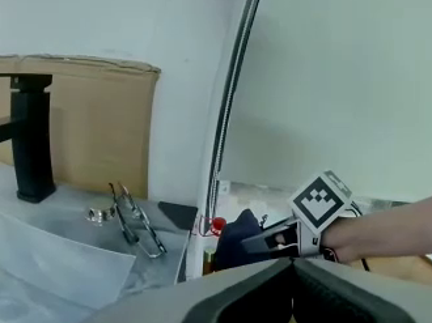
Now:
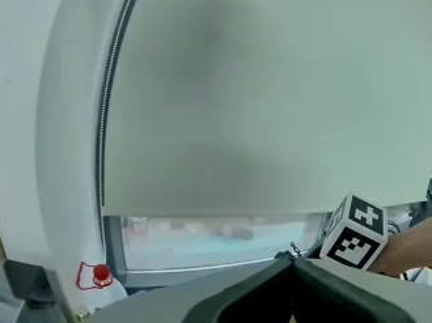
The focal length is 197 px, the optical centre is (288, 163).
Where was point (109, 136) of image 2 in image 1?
[231, 114]
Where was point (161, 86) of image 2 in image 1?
[276, 78]
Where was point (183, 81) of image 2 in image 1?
[293, 75]
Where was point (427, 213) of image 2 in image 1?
out of view
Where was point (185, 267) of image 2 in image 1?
hidden
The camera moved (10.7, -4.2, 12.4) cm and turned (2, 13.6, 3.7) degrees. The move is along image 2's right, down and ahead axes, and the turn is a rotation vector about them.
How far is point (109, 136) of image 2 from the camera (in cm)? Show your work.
Match in image 1: (231, 114)
Lens distortion: too large to triangulate
Depth ≈ 33.5 cm
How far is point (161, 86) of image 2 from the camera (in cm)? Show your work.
Match in image 1: (276, 78)
Lens distortion: too large to triangulate
Depth ≈ 37.3 cm
